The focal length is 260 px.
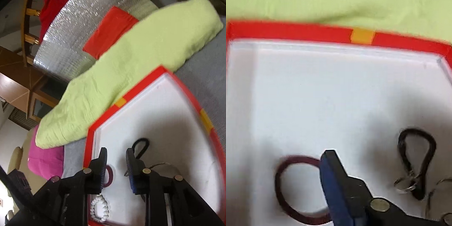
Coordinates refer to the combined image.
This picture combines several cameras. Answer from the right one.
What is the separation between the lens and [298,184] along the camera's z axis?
17.0 centimetres

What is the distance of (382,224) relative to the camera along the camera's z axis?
8.0 centimetres

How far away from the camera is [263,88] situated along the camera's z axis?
20.9 cm

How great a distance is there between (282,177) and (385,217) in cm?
10.2

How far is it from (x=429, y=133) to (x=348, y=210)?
17.3cm

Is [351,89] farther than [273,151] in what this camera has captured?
Yes

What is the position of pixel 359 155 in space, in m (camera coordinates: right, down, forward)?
(0.016, 0.033, 0.198)

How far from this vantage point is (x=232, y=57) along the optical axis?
0.216 meters

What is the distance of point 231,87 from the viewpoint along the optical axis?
0.652 ft

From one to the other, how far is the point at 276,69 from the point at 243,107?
0.167 ft

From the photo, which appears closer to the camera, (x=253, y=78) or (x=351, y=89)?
(x=253, y=78)

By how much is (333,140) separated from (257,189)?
0.069 metres

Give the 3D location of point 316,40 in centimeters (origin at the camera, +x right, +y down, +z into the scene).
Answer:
(-2.1, -7.3, 25.2)

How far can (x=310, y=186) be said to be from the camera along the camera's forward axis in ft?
0.563

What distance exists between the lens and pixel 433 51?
0.992 ft

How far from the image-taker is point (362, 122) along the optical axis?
0.717ft

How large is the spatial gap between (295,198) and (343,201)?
3.25 inches

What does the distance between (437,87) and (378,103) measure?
93 mm

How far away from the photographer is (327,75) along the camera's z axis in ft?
0.781

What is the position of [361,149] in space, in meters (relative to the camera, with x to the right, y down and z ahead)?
(0.019, 0.028, 0.202)

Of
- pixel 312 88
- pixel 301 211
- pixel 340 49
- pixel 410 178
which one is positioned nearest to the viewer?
pixel 301 211

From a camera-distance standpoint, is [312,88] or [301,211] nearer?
[301,211]

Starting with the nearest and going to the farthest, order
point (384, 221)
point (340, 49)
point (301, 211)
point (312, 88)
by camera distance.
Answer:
point (384, 221)
point (301, 211)
point (312, 88)
point (340, 49)
